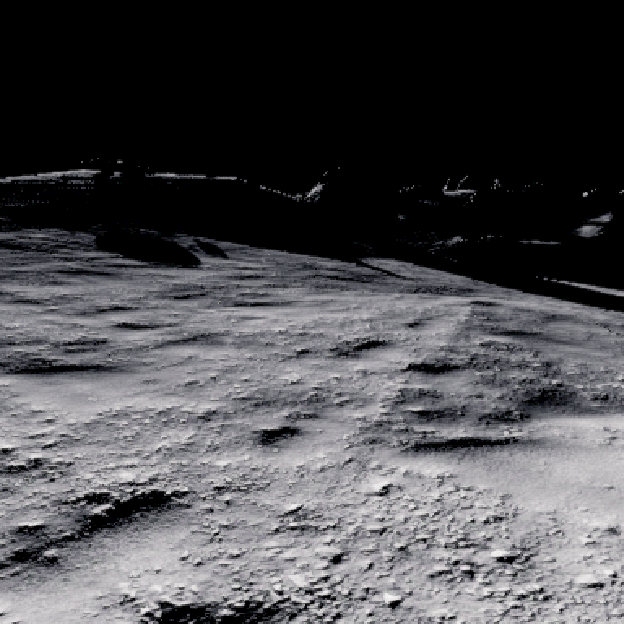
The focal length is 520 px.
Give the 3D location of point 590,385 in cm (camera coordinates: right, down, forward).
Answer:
(292, 80, 546)

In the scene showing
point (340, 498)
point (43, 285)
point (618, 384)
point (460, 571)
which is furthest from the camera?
point (43, 285)

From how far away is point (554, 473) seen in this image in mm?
3119

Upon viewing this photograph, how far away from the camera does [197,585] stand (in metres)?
2.12

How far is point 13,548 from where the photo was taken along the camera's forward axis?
236cm

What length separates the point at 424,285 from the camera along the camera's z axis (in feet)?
43.6

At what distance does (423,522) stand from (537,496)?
2.41 feet

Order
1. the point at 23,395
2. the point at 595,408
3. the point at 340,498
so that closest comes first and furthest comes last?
the point at 340,498
the point at 23,395
the point at 595,408

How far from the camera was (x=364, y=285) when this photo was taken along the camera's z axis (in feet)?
40.2

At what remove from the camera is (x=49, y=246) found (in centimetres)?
1313

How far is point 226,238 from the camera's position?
1741cm

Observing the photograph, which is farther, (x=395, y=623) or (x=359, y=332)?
(x=359, y=332)

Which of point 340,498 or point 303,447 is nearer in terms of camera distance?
point 340,498

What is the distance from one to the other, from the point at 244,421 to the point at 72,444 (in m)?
1.27

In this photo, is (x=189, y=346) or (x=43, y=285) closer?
(x=189, y=346)

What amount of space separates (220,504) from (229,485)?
0.23 metres

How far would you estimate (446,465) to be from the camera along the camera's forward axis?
3.28 m

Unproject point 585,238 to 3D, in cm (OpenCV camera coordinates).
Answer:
(3202, -809, 6373)

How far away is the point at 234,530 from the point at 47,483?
1295 millimetres

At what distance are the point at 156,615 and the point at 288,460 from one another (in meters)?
1.55

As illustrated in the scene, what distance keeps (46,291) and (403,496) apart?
26.0 ft

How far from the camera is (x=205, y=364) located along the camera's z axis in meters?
5.55

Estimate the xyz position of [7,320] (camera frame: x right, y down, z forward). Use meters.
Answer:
(-4.11, 0.16, 7.00)
